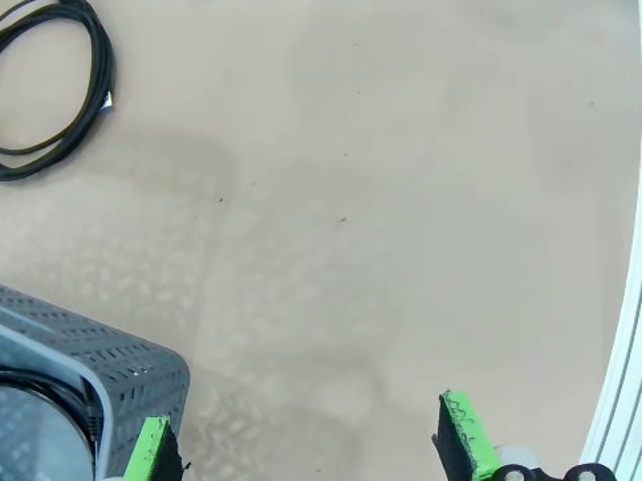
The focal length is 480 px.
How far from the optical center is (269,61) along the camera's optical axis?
327mm

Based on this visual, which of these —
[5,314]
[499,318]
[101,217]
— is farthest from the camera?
[101,217]

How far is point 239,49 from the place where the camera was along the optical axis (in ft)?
1.081

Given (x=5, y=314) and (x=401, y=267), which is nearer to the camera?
(x=5, y=314)

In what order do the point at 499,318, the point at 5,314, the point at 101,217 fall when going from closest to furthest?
1. the point at 5,314
2. the point at 499,318
3. the point at 101,217

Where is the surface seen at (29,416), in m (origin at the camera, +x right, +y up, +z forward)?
(-0.228, -0.136, 0.310)

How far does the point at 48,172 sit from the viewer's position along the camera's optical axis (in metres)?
0.332

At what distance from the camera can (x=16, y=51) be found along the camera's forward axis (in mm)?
348

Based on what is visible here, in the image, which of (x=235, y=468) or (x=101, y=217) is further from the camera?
(x=101, y=217)

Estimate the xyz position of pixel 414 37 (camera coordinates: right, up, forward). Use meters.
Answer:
(0.068, 0.146, 0.321)

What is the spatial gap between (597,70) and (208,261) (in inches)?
12.64

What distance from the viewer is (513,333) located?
0.297 metres

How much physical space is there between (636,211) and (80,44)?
0.452 m

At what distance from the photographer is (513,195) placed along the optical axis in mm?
305

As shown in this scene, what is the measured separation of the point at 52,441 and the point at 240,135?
0.273m

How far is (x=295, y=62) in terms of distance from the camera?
1.067ft

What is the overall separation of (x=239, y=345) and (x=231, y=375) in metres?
0.022

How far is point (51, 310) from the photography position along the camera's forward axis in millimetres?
289

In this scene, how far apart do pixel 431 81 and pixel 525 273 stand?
146 millimetres

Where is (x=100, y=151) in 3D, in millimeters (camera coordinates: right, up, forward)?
(-164, 68, 330)

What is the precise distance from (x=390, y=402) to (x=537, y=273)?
0.427 ft

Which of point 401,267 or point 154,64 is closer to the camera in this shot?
point 401,267

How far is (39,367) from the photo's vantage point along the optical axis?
1.029 ft
